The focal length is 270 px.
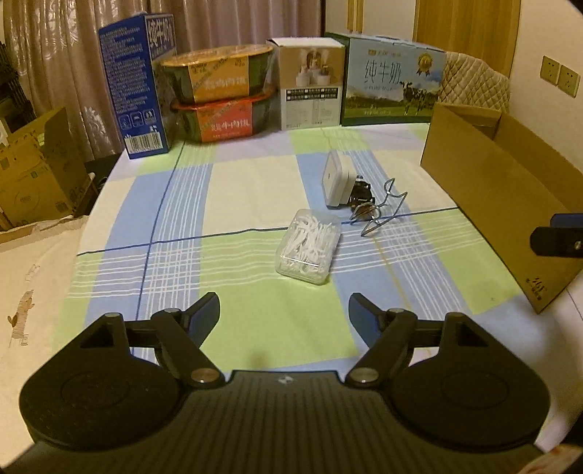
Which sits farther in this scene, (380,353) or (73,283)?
(73,283)

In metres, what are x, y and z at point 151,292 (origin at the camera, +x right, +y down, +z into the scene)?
(-0.152, 0.070, 0.279)

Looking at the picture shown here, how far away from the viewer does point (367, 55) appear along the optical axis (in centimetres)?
44.5

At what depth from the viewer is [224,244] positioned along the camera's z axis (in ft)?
1.08

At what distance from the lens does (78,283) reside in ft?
0.92

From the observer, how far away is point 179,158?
0.47m

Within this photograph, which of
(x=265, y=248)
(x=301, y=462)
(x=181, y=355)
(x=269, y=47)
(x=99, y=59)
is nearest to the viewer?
(x=301, y=462)

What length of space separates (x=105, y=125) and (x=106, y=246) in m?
1.40

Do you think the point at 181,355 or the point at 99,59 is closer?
the point at 181,355

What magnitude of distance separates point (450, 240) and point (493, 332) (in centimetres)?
14.5

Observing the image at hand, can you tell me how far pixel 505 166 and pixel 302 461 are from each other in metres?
0.38

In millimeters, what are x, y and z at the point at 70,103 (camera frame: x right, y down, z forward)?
(-1259, -753, 1093)

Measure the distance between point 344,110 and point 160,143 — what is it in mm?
379

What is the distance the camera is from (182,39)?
1042 mm

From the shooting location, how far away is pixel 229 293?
0.920 feet

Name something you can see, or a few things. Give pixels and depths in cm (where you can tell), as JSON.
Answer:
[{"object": "small white case", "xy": [334, 179], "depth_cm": 33.8}, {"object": "bent wire rack", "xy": [381, 212]}, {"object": "pale blue milk case", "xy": [392, 80], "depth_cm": 49.4}, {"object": "blue milk carton", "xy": [137, 84], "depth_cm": 37.6}, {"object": "counter", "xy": [255, 325], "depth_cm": 25.5}, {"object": "open cardboard box", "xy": [492, 204], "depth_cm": 29.9}]

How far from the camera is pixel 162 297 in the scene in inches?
10.83

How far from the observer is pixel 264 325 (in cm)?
25.5
